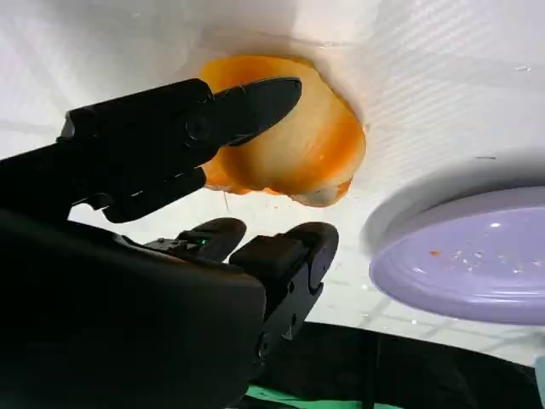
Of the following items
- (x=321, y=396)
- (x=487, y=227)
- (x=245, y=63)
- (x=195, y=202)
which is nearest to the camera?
(x=245, y=63)

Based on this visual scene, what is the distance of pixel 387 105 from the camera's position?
158mm

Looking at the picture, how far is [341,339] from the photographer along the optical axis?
78.9 centimetres

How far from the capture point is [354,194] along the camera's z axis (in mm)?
220

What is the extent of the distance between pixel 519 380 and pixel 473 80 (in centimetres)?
90.0

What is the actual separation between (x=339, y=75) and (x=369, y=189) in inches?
3.36

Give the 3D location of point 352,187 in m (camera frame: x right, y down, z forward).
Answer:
(0.051, -0.013, 0.214)

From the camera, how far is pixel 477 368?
0.778 meters

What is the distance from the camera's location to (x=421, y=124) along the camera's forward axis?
163mm

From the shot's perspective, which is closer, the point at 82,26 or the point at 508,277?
the point at 82,26

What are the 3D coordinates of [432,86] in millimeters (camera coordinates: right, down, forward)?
(70, -54, 146)

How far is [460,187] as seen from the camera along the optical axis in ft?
0.640

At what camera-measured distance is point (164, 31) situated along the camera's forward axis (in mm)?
148

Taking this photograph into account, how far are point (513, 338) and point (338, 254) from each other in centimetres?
28.7

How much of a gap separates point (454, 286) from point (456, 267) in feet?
0.103

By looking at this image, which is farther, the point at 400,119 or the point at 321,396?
the point at 321,396

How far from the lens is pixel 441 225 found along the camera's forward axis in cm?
18.7

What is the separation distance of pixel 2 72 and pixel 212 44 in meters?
0.130

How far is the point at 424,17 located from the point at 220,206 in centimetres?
18.6

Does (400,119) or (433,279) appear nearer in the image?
(400,119)

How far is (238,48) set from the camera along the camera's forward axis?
0.148 m

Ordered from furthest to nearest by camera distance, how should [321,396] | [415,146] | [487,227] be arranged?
1. [321,396]
2. [487,227]
3. [415,146]

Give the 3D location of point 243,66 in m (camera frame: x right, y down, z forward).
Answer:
(-0.012, -0.061, 0.143)
